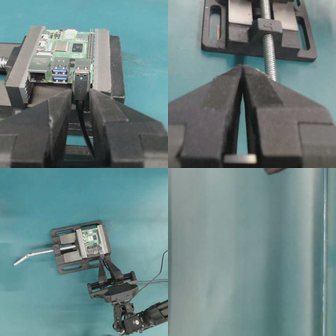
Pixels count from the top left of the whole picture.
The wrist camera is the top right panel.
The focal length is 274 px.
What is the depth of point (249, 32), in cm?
36.3
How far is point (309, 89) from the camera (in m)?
0.365
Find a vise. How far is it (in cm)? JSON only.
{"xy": [229, 13], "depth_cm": 38.1}
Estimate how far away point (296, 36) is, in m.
0.385
